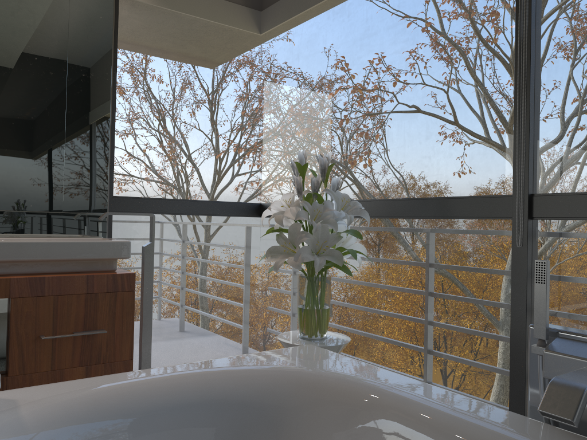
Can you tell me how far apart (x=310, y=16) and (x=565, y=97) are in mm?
9045

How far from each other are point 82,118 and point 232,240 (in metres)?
3.30

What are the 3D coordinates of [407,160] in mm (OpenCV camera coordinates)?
(982, -466, 4367)

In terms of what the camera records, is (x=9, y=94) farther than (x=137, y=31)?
No

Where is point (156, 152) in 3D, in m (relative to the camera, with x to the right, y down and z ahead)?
(-1.46, -0.66, 5.41)

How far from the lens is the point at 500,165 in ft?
12.2

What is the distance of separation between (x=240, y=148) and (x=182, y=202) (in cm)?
1194

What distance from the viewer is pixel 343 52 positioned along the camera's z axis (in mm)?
5097

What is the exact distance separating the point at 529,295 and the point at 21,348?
78.8 inches

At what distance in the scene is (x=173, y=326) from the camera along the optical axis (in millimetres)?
8420

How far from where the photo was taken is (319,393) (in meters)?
1.49

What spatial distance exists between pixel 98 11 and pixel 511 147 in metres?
11.7

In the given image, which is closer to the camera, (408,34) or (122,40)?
(408,34)

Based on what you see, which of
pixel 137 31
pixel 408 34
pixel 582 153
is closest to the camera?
pixel 408 34

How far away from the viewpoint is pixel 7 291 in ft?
6.74

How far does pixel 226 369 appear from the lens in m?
1.56

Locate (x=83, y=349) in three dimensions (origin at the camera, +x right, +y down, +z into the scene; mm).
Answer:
(-920, 588, 2226)

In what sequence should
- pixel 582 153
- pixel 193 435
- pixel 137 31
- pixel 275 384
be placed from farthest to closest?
1. pixel 582 153
2. pixel 137 31
3. pixel 275 384
4. pixel 193 435

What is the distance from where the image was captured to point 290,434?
145cm

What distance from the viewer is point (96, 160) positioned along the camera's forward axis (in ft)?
8.87

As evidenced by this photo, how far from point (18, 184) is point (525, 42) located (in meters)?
2.32

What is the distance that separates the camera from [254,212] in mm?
3306

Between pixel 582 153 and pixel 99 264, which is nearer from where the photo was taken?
pixel 99 264
